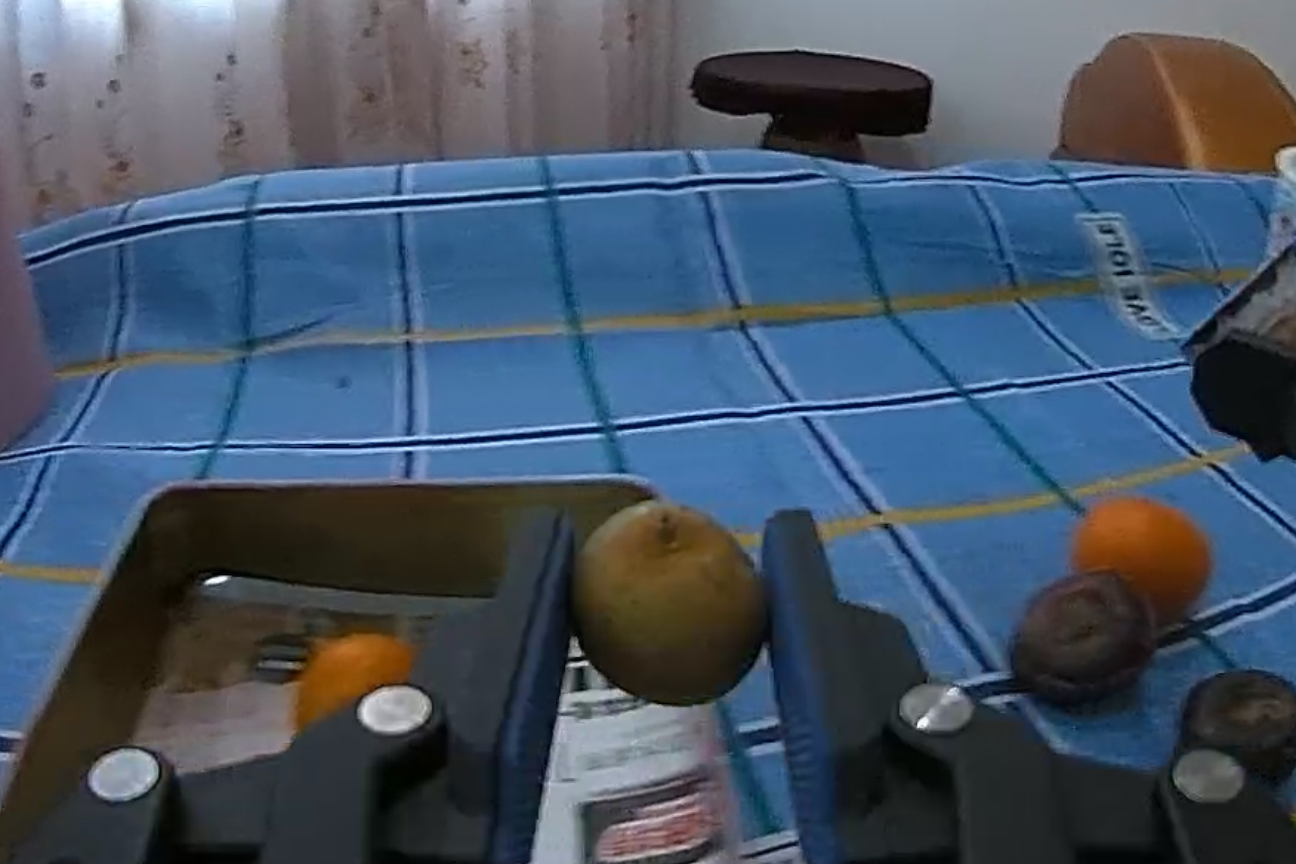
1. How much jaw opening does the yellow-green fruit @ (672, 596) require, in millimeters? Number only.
26
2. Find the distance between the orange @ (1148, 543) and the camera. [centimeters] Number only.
23.4
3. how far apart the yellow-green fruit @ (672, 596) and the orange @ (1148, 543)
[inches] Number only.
7.7
